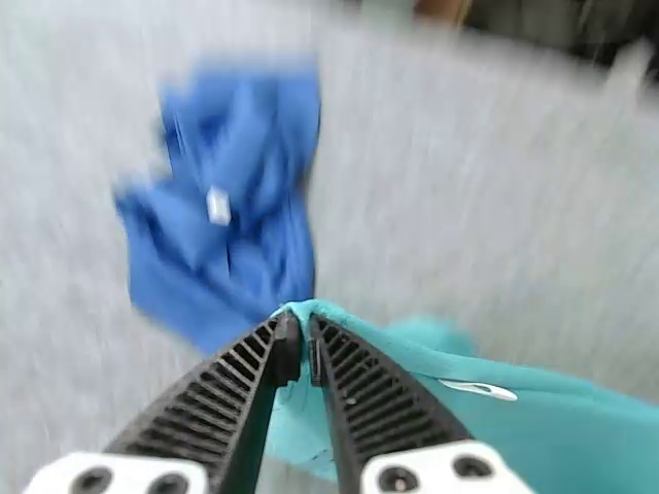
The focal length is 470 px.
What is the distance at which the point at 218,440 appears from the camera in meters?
0.083

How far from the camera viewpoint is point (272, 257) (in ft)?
1.196

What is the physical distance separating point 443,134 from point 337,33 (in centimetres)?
15.0

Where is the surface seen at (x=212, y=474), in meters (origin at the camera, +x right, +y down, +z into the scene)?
(-0.017, 0.037, 0.074)

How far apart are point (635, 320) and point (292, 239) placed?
28.5 cm

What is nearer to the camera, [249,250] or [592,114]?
[249,250]

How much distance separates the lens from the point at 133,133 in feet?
1.343

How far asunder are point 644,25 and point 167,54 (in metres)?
1.468

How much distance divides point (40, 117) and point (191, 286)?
0.706 feet

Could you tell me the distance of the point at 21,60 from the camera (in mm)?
428

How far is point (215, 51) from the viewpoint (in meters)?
0.450

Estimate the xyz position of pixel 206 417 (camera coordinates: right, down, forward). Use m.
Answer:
(-0.021, 0.033, 0.087)

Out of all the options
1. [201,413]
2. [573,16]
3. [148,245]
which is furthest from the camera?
[573,16]

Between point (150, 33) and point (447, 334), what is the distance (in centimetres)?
38.6

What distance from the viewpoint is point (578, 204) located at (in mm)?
418

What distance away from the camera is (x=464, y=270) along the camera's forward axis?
1.263ft

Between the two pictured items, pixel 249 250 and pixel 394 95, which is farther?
pixel 394 95

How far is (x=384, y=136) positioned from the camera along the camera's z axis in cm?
42.8

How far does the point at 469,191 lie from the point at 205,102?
243mm

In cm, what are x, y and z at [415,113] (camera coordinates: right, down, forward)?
(9.1, -12.1, 44.1)

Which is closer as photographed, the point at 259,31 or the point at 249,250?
the point at 249,250

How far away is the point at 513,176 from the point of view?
0.424m

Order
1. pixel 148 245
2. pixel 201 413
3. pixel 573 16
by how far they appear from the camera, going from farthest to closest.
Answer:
pixel 573 16, pixel 148 245, pixel 201 413
